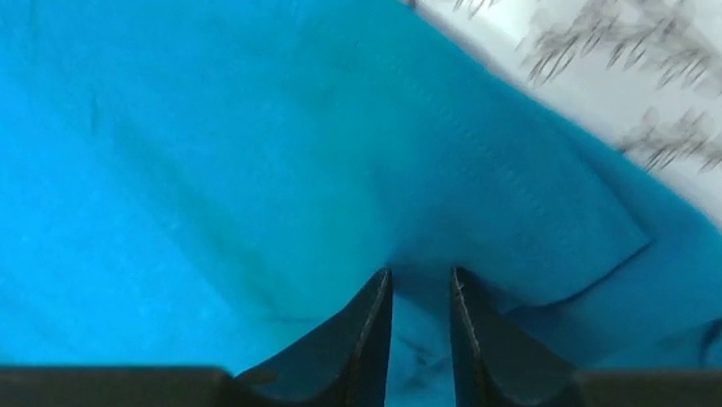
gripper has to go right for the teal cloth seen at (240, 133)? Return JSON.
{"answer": false}
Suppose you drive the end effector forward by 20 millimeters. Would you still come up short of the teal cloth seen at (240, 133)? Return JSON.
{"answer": true}
